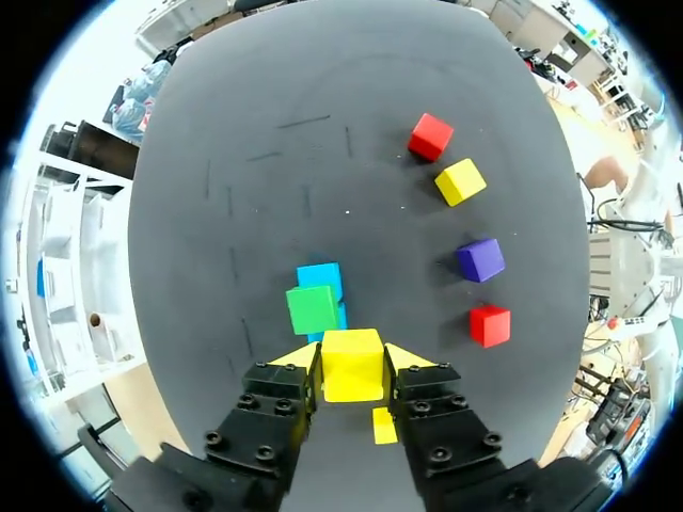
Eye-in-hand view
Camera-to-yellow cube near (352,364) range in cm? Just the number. 10.0
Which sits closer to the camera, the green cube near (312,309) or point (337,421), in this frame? green cube near (312,309)
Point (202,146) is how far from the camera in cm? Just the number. 20.6
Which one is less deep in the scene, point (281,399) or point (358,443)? point (281,399)
